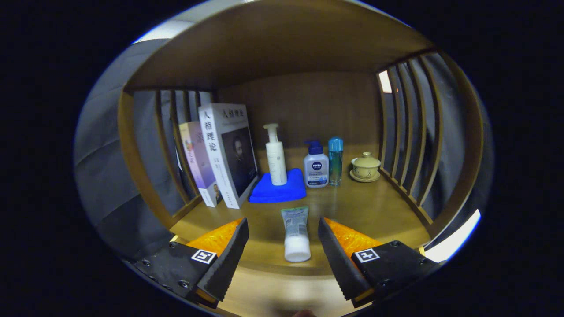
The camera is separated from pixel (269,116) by 42 cm.
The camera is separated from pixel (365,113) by 36 cm.
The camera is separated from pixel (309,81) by 36 cm.
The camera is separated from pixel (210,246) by 8 cm.
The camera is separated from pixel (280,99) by 39 cm.
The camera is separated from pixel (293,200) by 33 cm.
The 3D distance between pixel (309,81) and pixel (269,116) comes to 17 cm.
